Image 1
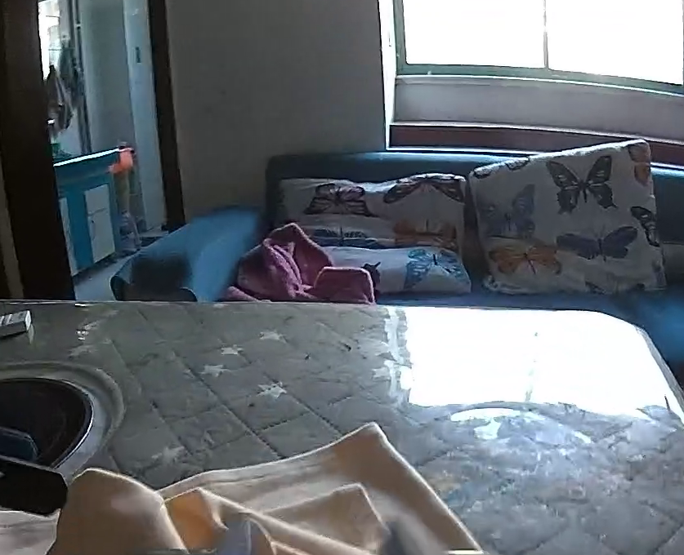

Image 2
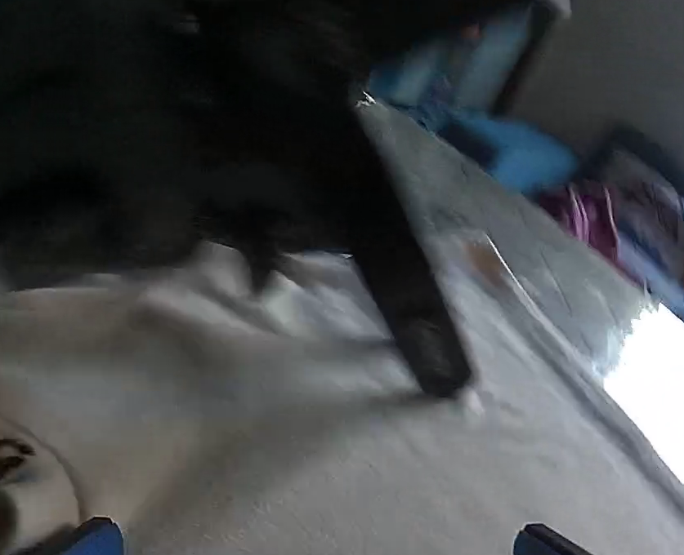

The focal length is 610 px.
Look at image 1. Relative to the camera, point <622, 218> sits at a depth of 1.79 m.
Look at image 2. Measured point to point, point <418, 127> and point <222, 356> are 0.48 m apart.
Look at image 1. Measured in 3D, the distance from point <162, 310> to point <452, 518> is 0.51 m.
